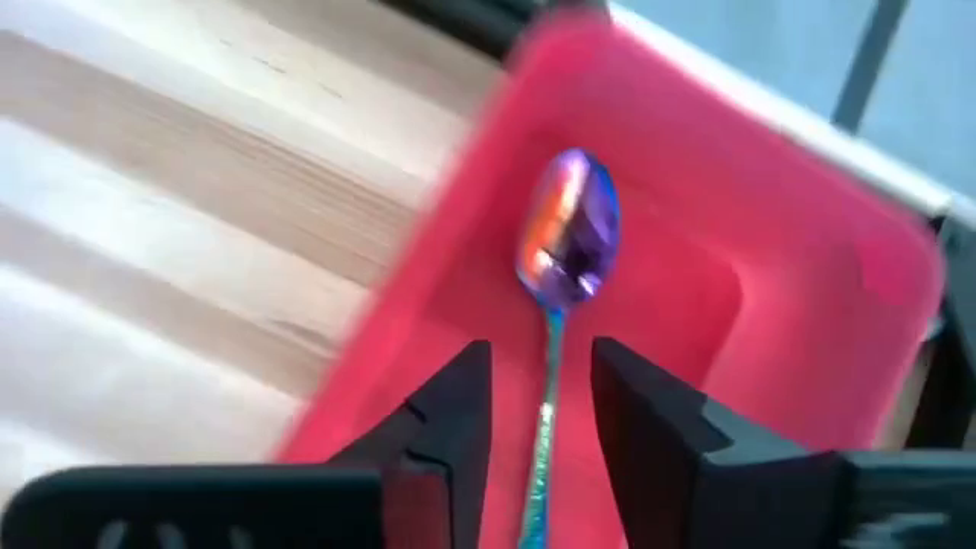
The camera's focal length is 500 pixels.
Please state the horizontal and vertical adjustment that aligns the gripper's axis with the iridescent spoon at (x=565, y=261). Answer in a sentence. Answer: The gripper is lined up with the iridescent spoon at (x=565, y=261) once it moves 1.1 cm to the right and 0.4 cm up.
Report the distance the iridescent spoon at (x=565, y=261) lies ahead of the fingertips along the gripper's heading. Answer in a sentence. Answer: Ignoring sideways offset, the iridescent spoon at (x=565, y=261) is ahead of the fingertips along the gripper's pointing direction by 5.5 cm.
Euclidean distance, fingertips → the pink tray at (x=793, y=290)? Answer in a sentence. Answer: The distance from the fingertips to the pink tray at (x=793, y=290) is 12.3 cm.
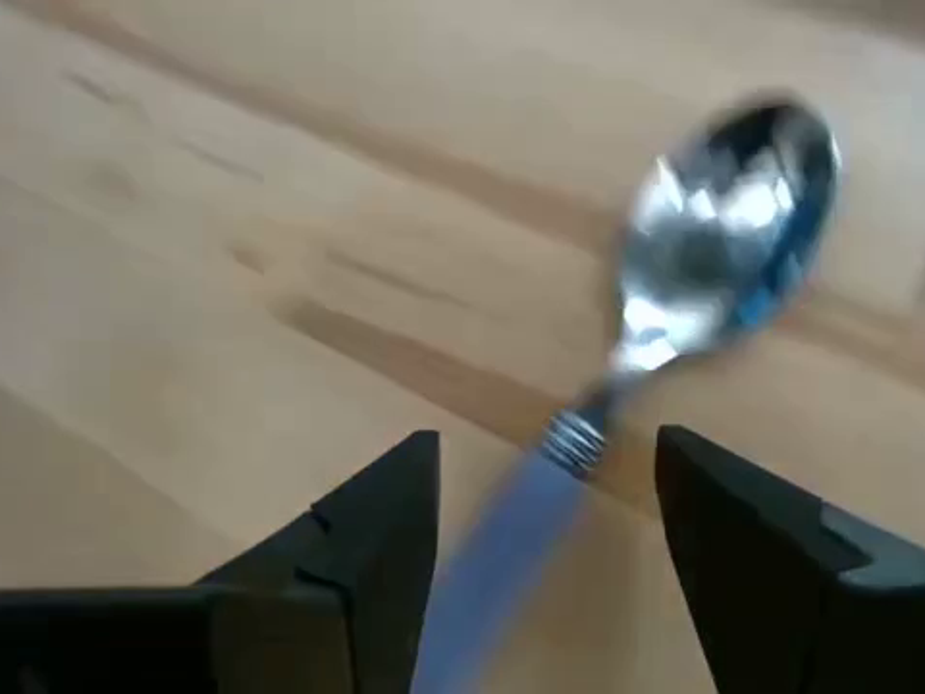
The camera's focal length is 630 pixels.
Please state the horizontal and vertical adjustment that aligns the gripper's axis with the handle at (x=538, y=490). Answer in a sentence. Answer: The gripper is lined up with the handle at (x=538, y=490) once it moves 0.1 cm to the left and 1.2 cm down.
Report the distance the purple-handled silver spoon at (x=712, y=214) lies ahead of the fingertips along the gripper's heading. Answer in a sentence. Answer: Ignoring sideways offset, the purple-handled silver spoon at (x=712, y=214) is ahead of the fingertips along the gripper's pointing direction by 2.8 cm.
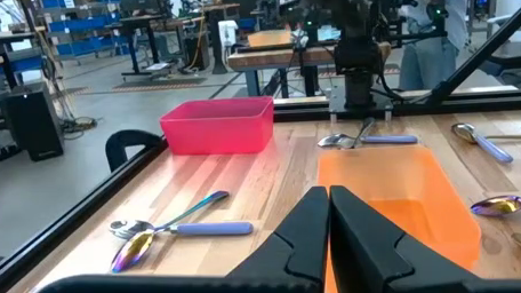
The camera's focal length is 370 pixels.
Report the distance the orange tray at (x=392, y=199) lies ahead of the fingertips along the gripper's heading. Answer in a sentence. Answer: Ignoring sideways offset, the orange tray at (x=392, y=199) is ahead of the fingertips along the gripper's pointing direction by 30.3 cm.
